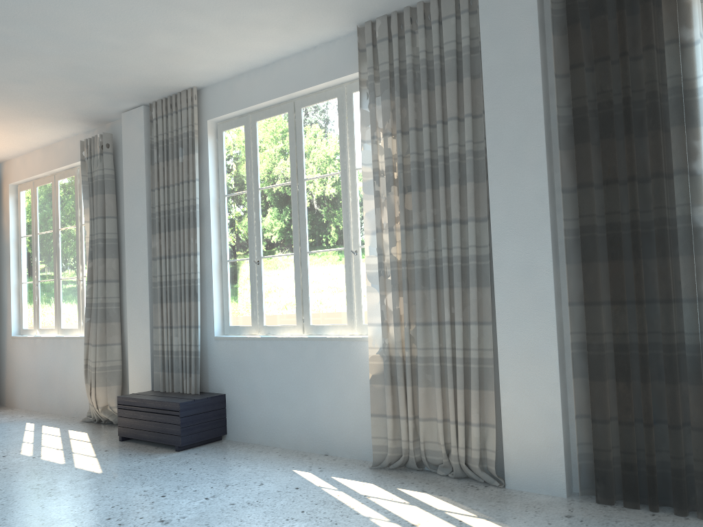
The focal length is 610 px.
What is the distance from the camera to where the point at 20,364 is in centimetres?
777

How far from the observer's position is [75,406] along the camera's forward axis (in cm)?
697

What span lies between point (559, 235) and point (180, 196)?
139 inches

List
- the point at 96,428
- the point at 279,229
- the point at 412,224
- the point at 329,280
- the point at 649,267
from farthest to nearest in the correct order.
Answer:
the point at 96,428, the point at 279,229, the point at 329,280, the point at 412,224, the point at 649,267

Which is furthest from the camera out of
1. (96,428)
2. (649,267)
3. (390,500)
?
(96,428)

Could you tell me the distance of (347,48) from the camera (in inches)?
184

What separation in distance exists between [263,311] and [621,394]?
9.90ft

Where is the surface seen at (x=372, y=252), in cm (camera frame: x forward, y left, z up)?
(443, -15, 13)

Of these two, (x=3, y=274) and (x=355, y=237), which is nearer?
(x=355, y=237)

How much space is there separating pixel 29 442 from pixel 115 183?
8.91ft

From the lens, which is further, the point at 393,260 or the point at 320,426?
the point at 320,426

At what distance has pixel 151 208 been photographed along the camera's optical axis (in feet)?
19.6

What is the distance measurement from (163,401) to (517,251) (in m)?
3.23

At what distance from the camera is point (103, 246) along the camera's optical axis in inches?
249

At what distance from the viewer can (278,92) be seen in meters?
5.10

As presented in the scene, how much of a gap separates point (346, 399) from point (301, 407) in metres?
0.47

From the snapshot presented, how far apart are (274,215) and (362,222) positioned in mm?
941

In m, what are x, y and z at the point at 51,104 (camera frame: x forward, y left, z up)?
(5.94, 2.93, 1.63)

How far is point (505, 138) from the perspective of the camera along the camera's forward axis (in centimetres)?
377

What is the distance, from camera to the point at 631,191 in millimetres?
3319

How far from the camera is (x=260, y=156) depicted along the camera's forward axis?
5.36 m

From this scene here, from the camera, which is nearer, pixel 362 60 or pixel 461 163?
pixel 461 163

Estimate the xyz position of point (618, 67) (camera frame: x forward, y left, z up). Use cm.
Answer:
(346, -152, 116)
